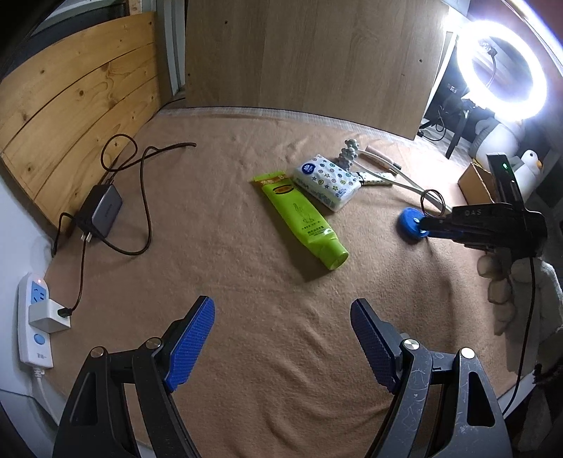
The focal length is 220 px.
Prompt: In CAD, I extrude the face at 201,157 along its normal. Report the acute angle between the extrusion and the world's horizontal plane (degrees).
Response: Approximately 90°

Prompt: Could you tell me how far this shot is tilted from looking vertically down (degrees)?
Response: Approximately 34°

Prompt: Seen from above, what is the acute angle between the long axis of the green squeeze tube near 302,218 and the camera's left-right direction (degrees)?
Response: Approximately 59°

